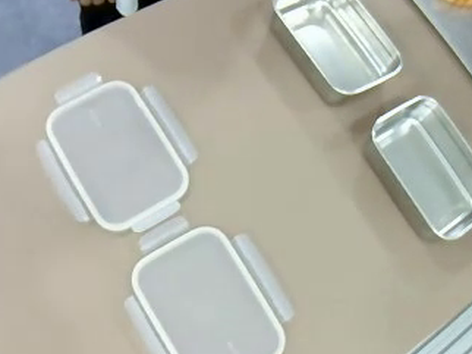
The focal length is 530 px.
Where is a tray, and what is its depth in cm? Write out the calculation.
Position in the image: (433, 174)
Endpoints: (390, 112), (470, 228)
Apparent size = √((470 − 390)² + (228 − 112)²) = 141 px
Real size ≈ 19.0 cm
Depth = focal length × real size / apparent size = 530 × 19.0 / 141 = 71.4 cm
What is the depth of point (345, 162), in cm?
70.8
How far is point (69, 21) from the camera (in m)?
1.654
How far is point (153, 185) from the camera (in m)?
0.652
